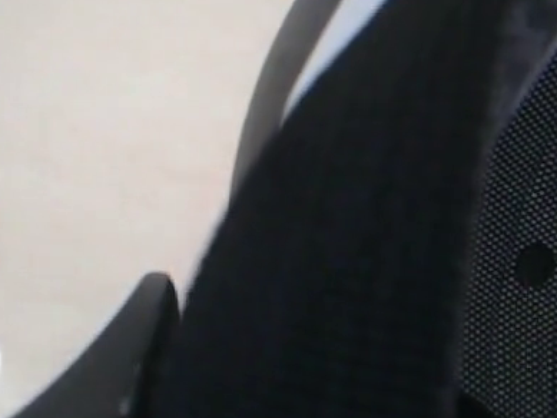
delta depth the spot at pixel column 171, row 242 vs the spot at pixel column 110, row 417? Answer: 0.401 meters
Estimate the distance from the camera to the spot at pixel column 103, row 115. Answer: 0.515 meters
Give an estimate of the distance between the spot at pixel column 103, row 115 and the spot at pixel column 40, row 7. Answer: 0.117 meters
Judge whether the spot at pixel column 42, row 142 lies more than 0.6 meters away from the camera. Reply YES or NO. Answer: NO
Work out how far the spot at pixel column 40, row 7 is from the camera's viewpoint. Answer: 0.551 meters
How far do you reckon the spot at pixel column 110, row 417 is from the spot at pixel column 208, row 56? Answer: 0.505 meters
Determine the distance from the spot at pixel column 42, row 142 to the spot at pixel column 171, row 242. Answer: 0.119 meters
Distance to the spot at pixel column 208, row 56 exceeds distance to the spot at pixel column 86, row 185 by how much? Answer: 0.074 meters
